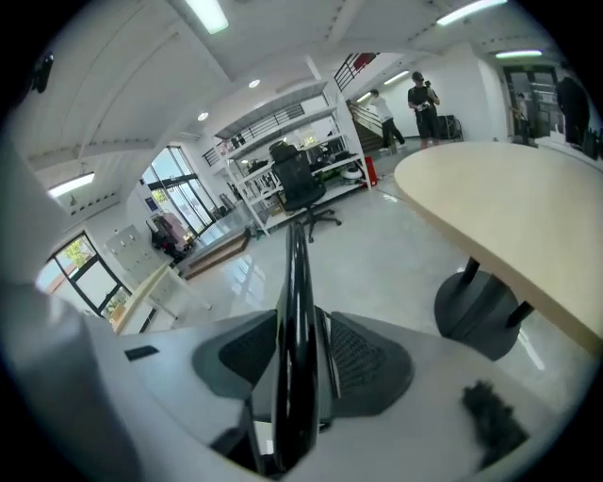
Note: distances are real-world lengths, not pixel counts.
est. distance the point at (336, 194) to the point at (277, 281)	1.64 m
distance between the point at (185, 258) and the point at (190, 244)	0.84 m
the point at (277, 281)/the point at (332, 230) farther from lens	The point at (332, 230)
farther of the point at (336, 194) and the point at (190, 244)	The point at (190, 244)
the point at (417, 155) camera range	0.39 m
